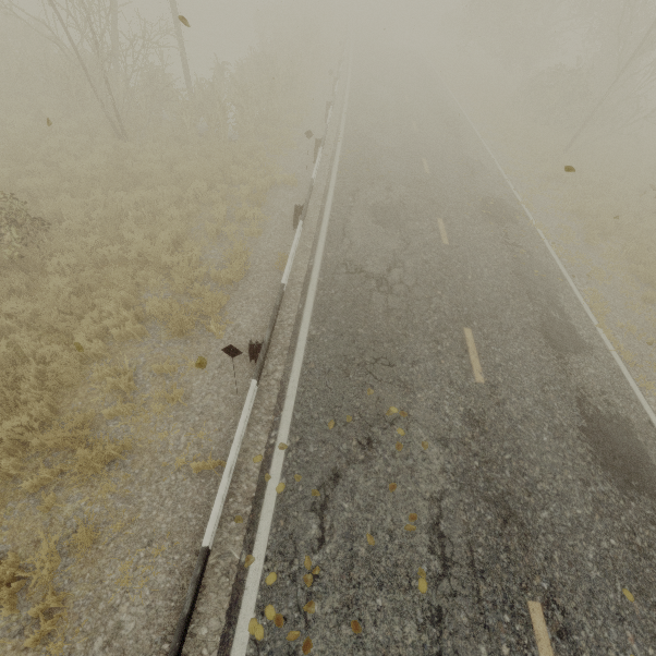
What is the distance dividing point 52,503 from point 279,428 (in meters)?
3.24

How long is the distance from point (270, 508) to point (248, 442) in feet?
3.74

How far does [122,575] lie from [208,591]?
1109 mm

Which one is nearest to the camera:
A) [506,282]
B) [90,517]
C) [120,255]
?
[90,517]

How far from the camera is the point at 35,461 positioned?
5.28 metres

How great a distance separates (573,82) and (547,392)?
71.3 ft

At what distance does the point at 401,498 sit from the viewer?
204 inches

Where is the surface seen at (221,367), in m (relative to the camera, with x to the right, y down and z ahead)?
(-2.04, 0.77, 6.75)

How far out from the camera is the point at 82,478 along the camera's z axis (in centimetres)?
509

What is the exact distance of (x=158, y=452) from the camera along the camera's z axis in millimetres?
5513

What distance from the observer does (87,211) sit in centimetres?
983

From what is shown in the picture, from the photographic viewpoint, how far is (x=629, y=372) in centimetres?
778

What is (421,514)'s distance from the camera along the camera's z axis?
5039 mm

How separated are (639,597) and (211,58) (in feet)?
112

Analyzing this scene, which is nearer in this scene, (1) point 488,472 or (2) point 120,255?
(1) point 488,472

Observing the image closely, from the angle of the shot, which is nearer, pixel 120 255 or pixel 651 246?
pixel 120 255

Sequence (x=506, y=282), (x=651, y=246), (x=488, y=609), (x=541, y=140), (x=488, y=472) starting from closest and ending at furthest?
(x=488, y=609), (x=488, y=472), (x=506, y=282), (x=651, y=246), (x=541, y=140)

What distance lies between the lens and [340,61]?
23.6 meters

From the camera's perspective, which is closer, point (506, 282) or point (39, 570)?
point (39, 570)

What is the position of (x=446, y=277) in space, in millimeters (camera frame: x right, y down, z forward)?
(3120, -1327, 9152)

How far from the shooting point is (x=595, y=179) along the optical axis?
623 inches

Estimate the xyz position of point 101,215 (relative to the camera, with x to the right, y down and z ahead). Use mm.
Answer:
(-5890, -2932, 9259)
